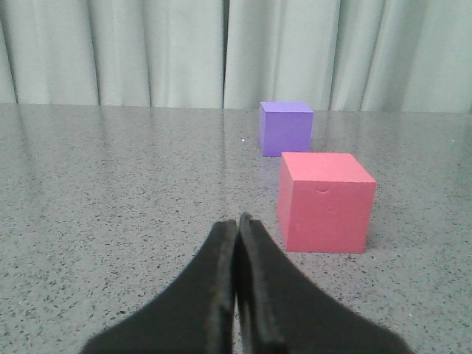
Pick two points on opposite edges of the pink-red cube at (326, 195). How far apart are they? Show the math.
Real size ≈ 8.0 cm
Edge pixels: (324, 251), (328, 152)
Size in the image = √((328 - 324)² + (251 - 152)²) = 99 px
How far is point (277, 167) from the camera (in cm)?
43.3
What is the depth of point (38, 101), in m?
0.704
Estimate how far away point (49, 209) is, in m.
0.324
